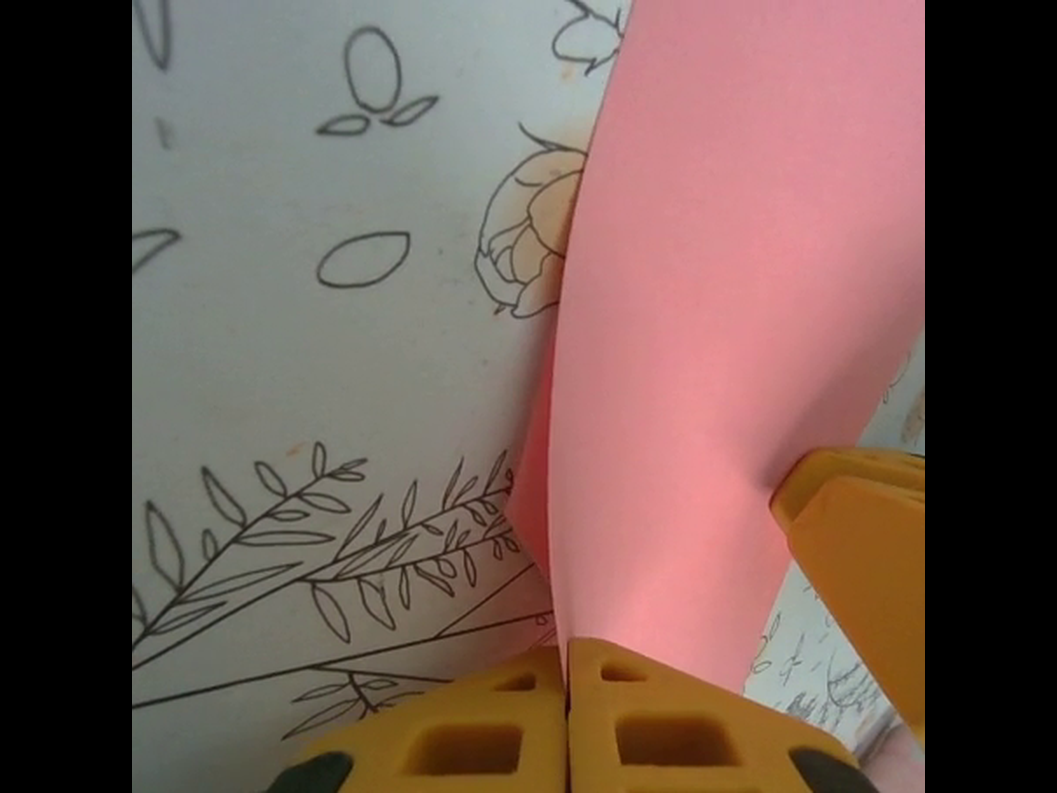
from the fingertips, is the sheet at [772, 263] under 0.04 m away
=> nope
